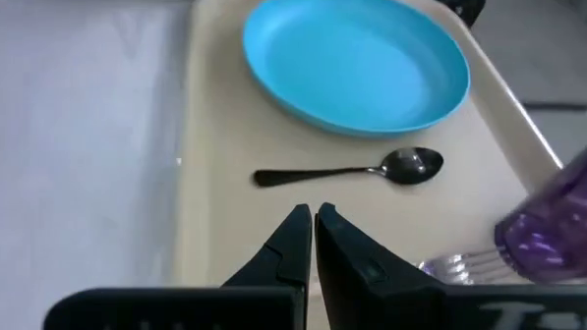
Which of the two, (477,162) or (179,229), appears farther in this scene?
(477,162)

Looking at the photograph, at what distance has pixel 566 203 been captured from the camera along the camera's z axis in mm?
196

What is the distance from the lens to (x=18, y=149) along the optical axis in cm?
26.7

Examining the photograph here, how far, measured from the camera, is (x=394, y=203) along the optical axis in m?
0.29

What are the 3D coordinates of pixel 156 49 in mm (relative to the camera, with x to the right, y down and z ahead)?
(-156, -131, 361)

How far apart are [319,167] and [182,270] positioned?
146 mm

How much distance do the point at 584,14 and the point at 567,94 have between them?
1103 millimetres

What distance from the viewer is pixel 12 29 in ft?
1.14

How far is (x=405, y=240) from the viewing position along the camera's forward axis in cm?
27.0

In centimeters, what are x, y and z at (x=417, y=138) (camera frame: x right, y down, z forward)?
(12.9, -2.7, 33.6)

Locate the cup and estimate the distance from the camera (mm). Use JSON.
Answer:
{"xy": [556, 239], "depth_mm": 215}

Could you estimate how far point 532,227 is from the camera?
229 millimetres

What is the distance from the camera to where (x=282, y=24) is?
1.292 ft

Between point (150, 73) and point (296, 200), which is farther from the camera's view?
point (150, 73)

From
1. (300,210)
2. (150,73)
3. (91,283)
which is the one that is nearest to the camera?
(300,210)

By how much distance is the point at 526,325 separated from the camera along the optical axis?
35 millimetres

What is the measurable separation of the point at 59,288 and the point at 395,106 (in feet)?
1.11

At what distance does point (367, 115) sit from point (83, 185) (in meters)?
0.27
